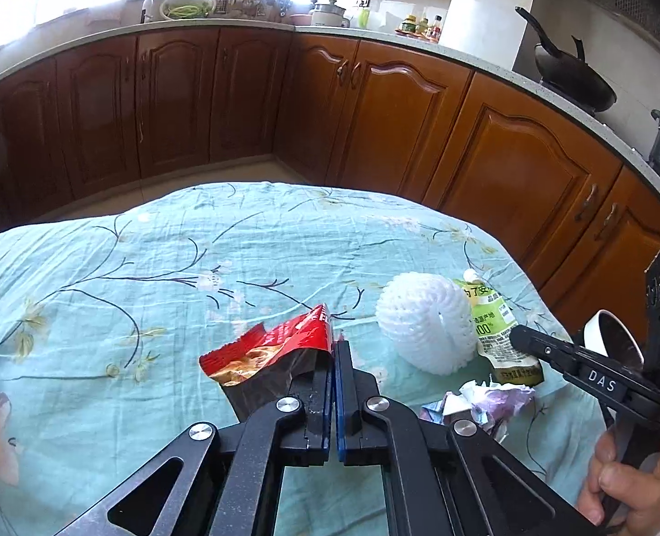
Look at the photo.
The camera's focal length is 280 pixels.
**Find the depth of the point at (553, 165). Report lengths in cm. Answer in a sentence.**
The range from the camera to the point at (553, 165) is 48.6 cm.

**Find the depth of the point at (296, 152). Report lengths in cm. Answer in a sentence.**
The range from the camera to the point at (296, 152) is 126.4 cm.

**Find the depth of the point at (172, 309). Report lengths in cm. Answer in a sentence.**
The range from the camera to the point at (172, 309) is 18.2 cm.

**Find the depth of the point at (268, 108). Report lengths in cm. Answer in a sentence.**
The range from the camera to the point at (268, 108) is 121.0 cm.

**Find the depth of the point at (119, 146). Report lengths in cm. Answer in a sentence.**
The range from the camera to the point at (119, 146) is 86.4 cm.

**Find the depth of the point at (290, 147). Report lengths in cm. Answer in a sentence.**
The range from the camera to the point at (290, 147) is 128.0 cm.

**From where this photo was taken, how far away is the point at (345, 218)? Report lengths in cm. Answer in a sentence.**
The image puts the point at (345, 218) at a depth of 31.5 cm.

